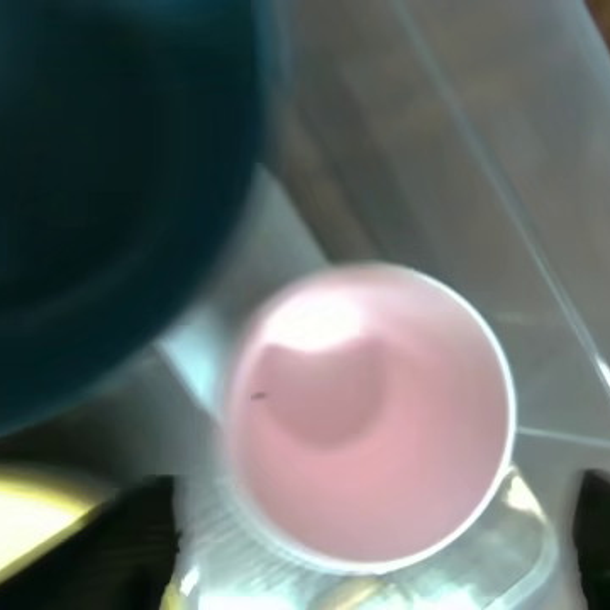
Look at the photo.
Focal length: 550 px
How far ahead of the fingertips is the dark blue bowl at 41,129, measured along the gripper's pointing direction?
11.3 cm
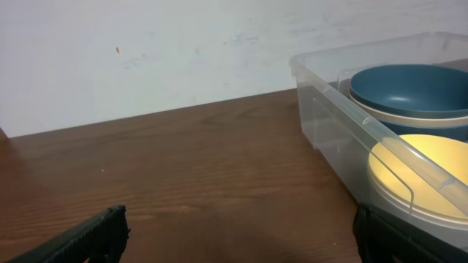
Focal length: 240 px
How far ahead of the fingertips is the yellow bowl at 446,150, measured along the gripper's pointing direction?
15.3 cm
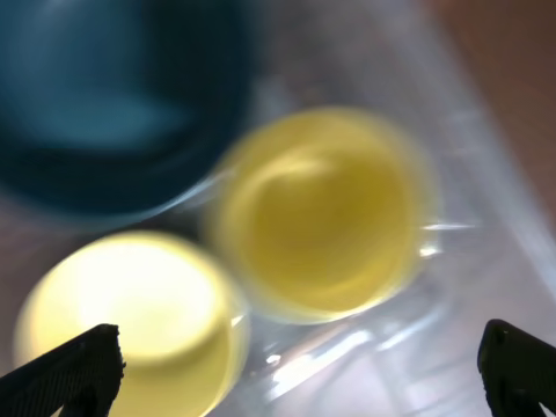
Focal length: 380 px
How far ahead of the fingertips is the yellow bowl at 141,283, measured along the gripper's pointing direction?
13.6 cm
